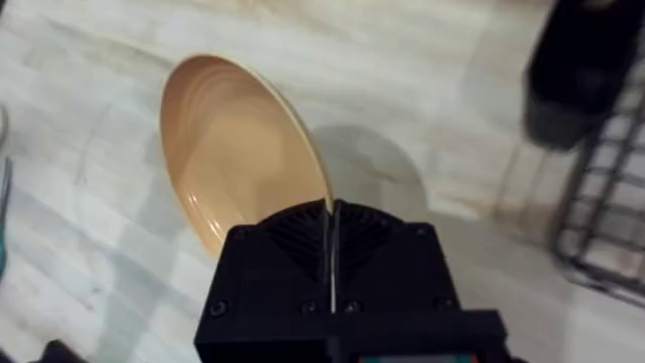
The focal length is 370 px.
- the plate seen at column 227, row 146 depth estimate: 23.6 cm
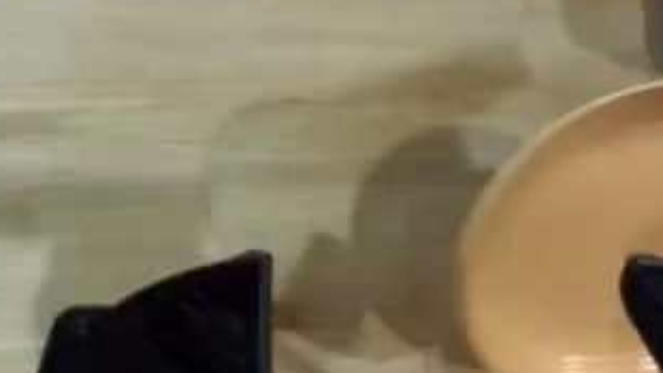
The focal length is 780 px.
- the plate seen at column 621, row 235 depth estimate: 38.1 cm
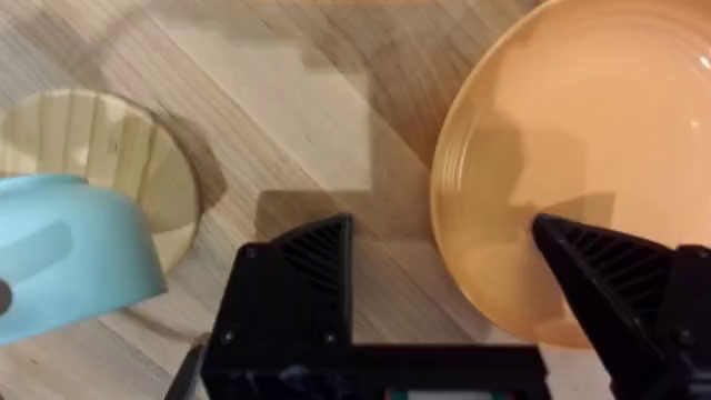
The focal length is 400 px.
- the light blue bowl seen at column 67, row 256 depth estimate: 9.5 cm
